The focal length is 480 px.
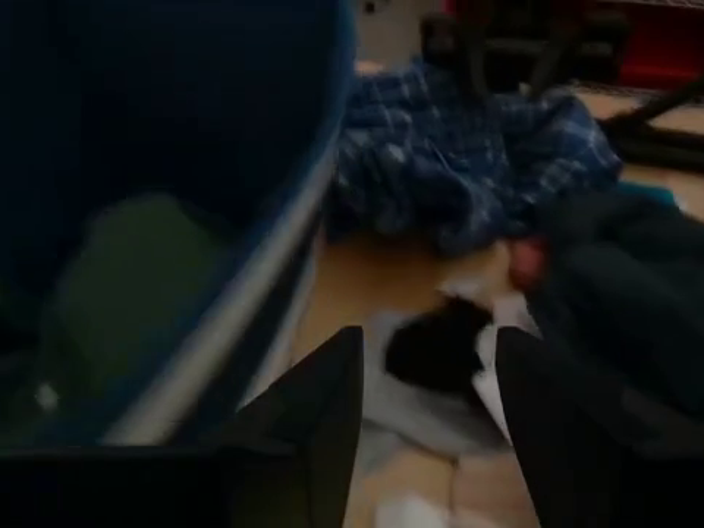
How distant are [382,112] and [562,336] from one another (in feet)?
0.874

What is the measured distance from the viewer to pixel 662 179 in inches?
23.19

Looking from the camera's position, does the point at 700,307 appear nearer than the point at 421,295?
Yes

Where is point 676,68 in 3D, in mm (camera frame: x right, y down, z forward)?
(1205, -728, 1663)

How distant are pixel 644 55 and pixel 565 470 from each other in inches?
82.00

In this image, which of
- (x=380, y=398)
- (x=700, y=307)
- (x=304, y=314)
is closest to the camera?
(x=700, y=307)

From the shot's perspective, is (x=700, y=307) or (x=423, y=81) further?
(x=423, y=81)

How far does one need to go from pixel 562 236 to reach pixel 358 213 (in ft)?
0.638

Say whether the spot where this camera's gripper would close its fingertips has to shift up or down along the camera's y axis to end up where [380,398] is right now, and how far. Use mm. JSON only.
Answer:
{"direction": "down", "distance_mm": 83}

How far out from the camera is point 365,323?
16.84 inches

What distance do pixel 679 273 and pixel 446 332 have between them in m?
0.174

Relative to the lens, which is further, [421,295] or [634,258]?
[421,295]

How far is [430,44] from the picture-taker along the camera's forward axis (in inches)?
18.61

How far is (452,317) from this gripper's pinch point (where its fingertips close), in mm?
301

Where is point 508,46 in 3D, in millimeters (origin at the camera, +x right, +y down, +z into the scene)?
(151, -211, 449)

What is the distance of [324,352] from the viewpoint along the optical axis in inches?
3.59

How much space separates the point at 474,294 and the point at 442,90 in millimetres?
205

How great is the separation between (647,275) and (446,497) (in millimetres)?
203

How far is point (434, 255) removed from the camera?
49.9 cm

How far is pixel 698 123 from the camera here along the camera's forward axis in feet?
2.211

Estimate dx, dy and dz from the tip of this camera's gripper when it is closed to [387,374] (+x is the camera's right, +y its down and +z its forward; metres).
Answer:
(0.009, 0.065, 0.258)

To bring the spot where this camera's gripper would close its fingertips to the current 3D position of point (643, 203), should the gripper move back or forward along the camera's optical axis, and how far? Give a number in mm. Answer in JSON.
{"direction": "forward", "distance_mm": 221}

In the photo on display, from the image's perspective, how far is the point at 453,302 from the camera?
1.364ft

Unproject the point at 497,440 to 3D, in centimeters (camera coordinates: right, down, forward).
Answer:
(10.8, 13.0, 34.0)

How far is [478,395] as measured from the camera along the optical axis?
354 millimetres

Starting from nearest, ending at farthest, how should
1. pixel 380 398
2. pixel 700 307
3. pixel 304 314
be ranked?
pixel 700 307 → pixel 380 398 → pixel 304 314

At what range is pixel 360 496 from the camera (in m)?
0.332
